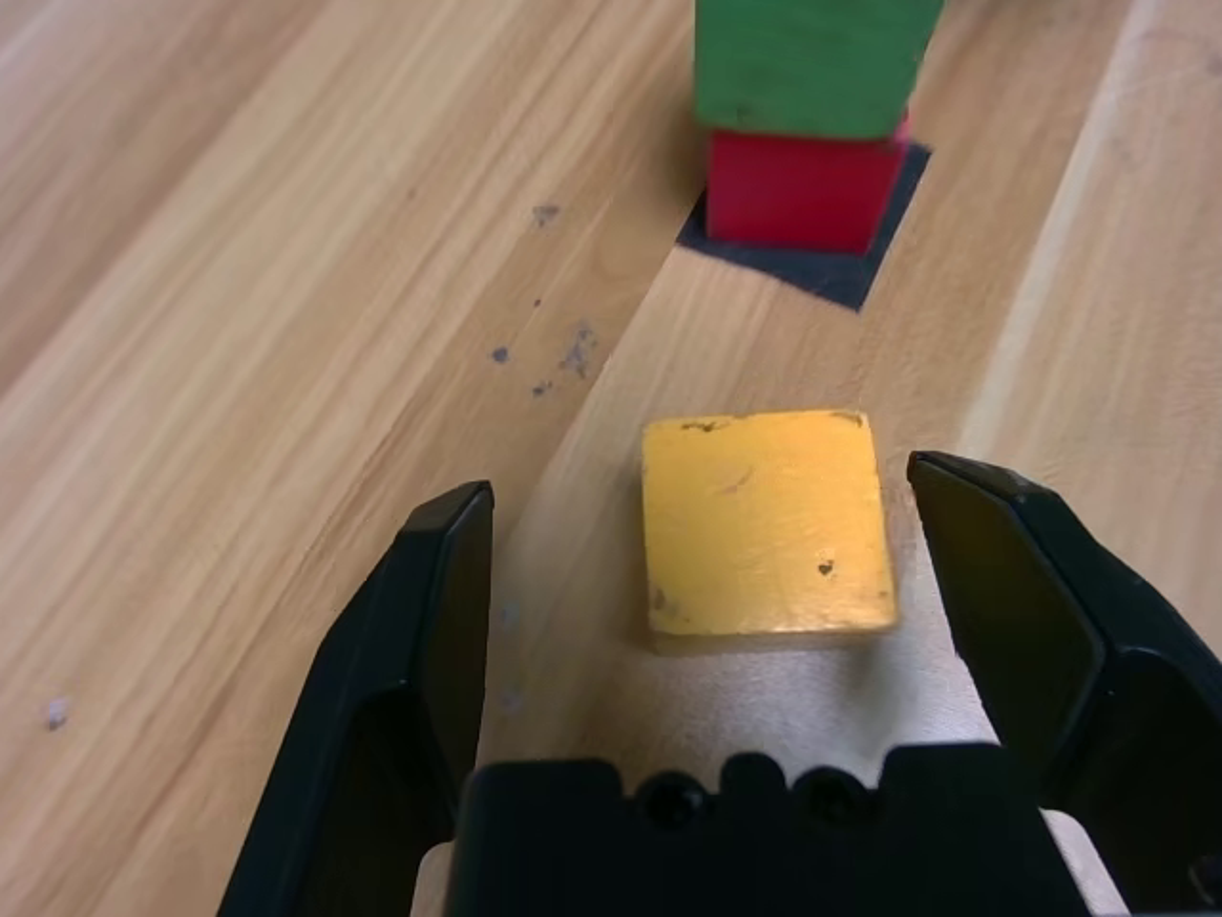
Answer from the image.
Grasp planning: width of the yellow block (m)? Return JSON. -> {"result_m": 0.040}
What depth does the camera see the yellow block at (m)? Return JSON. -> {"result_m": 0.129}
